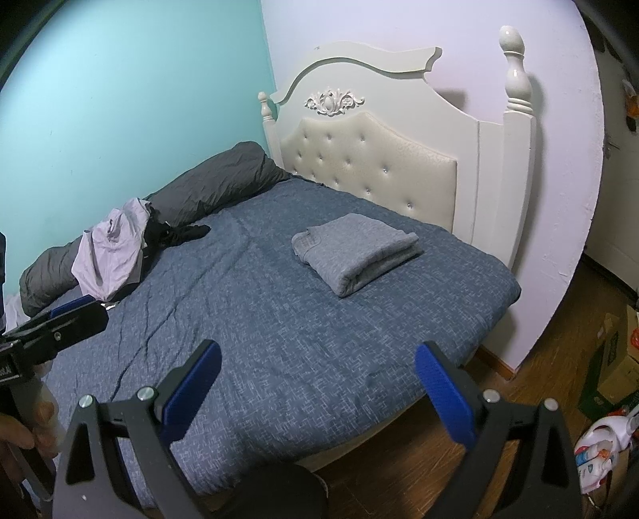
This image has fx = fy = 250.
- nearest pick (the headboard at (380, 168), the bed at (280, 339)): The bed
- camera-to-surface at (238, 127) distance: 1.198 m
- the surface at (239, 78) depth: 1.020 m
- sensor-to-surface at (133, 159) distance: 0.947 m
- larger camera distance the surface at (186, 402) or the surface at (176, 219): The surface at (176, 219)
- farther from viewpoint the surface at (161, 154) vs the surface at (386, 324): The surface at (161, 154)
